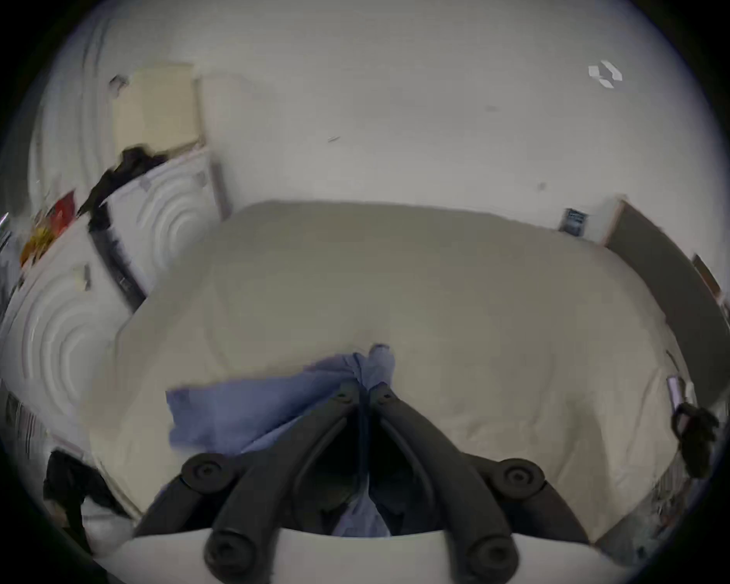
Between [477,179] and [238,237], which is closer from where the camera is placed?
[238,237]

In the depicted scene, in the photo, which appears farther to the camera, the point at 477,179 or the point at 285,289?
the point at 477,179

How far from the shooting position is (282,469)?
0.046 m

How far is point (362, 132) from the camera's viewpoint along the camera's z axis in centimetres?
74.8

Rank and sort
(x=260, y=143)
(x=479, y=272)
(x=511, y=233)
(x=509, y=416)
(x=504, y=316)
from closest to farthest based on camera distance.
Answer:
(x=509, y=416) < (x=504, y=316) < (x=479, y=272) < (x=511, y=233) < (x=260, y=143)

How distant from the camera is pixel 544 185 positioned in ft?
2.387

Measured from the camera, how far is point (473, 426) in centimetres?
26.0

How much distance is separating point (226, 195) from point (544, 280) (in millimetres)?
1465

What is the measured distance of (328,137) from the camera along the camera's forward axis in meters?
0.774

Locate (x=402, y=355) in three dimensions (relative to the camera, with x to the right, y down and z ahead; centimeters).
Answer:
(6.2, 10.6, 35.6)

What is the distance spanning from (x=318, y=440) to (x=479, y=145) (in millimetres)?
1039

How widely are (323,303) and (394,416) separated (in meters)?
0.384

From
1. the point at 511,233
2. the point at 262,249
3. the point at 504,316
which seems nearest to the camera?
the point at 504,316

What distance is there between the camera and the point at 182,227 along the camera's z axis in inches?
26.97

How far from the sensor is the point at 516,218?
0.872 metres

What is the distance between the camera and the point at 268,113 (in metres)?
0.704

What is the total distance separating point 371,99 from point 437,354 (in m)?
0.921

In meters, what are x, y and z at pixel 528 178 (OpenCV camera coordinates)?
(0.745, -0.519, 0.733)

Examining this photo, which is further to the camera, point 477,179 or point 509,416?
point 477,179

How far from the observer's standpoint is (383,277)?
1.667 ft

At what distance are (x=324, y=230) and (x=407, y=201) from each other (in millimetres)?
453

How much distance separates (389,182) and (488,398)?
0.885 metres

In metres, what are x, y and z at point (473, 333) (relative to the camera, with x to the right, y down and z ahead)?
(0.207, 0.079, 0.384)
